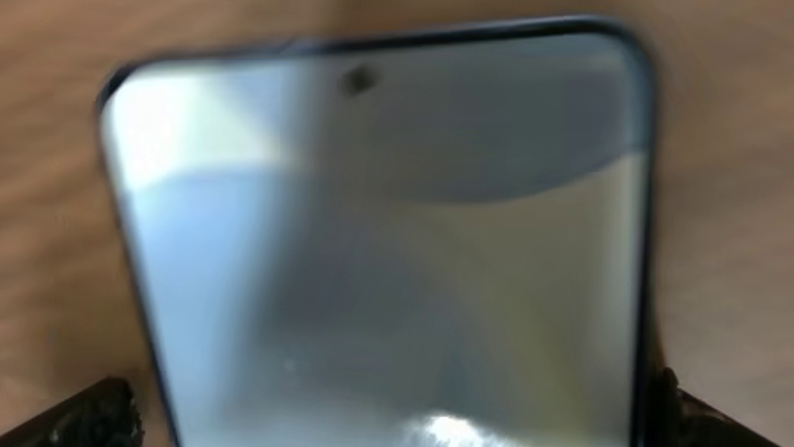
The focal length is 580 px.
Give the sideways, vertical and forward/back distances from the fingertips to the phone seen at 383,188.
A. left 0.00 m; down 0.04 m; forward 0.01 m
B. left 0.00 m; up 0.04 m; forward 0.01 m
B
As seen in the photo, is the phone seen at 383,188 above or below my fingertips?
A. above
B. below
A
